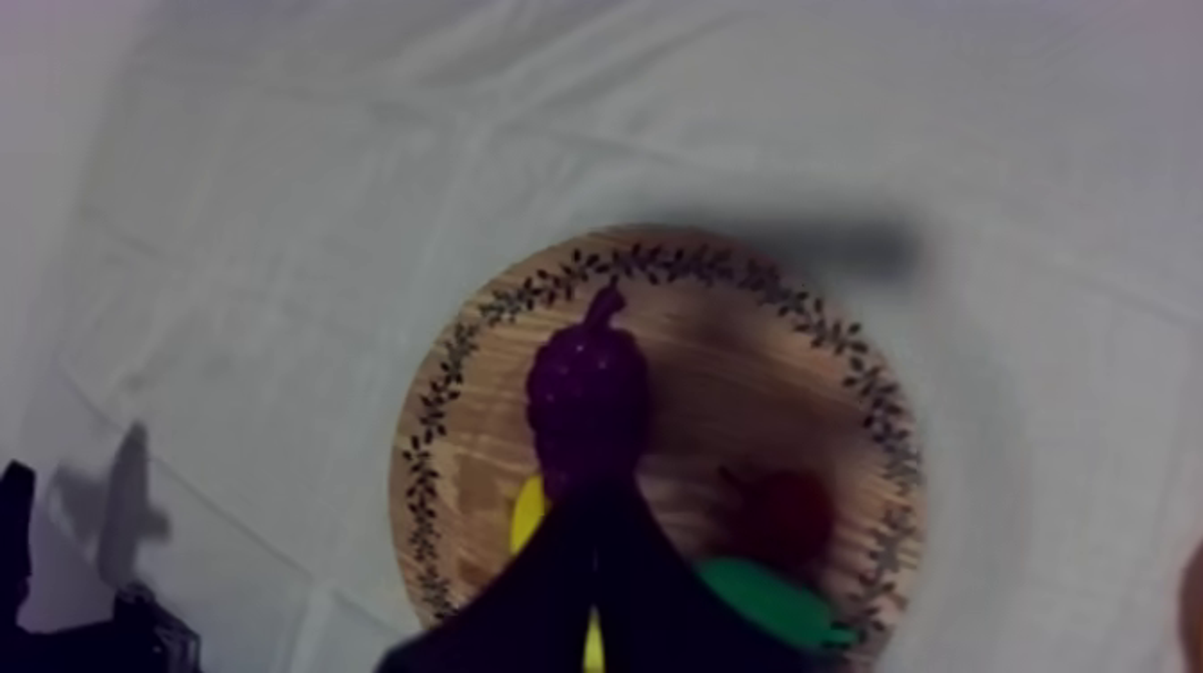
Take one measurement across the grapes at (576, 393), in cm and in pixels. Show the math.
Real size ≈ 6.7 cm
Endpoints: (527, 405), (647, 377)
Size in pixels = √((647 - 527)² + (405 - 377)²) = 123 px
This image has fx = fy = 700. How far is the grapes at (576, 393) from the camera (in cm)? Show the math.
Distance = focal length · real size / size in pixels = 700 · 6.7 / 123 = 38.1 cm
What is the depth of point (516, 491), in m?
0.397
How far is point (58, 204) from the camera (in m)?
0.581
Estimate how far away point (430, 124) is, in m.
0.444
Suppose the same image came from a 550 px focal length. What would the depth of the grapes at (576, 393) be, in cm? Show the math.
Distance = focal length · real size / size in pixels = 550 · 6.7 / 123 = 30.0 cm
